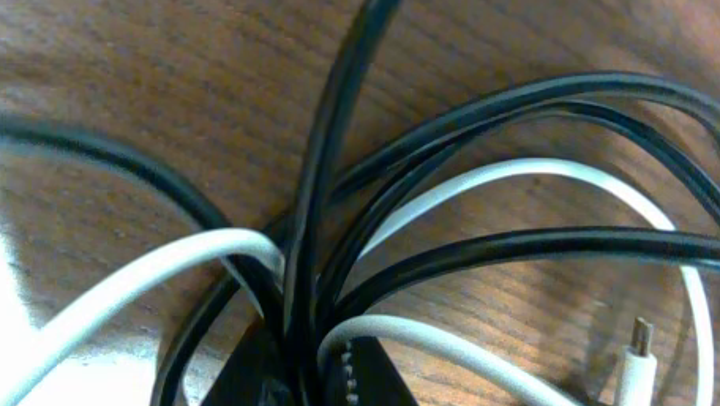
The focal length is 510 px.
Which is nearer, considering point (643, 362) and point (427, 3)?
point (427, 3)

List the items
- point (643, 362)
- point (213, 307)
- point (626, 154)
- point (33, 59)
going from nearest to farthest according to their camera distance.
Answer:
1. point (33, 59)
2. point (213, 307)
3. point (626, 154)
4. point (643, 362)

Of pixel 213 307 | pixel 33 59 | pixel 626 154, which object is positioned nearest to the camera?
pixel 33 59

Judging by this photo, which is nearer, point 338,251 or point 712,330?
point 338,251

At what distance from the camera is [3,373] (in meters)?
0.081

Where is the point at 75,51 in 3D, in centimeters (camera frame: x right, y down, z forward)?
(-4.1, -2.2, 6.9)

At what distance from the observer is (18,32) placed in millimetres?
66

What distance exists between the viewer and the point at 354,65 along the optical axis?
0.083 m

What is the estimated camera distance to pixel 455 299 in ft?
0.355

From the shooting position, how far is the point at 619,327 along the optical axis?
5.08 inches

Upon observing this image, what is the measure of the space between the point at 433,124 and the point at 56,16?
2.44 inches

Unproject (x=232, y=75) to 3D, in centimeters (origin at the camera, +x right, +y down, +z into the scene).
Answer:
(-2.0, -2.0, 7.8)

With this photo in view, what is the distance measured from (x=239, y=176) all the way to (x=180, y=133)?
0.039 ft

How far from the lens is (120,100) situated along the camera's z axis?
7.4cm

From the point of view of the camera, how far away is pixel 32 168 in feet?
0.237

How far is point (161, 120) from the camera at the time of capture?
77mm

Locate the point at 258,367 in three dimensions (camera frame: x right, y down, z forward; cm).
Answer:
(-1.5, 2.4, 7.4)

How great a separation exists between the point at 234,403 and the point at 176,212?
0.108 feet

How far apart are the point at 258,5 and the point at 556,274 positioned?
8.3 centimetres

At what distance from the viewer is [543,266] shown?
4.46 inches

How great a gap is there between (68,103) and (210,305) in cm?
4.1

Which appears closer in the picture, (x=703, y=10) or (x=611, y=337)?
(x=703, y=10)

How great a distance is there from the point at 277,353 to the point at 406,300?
30 millimetres
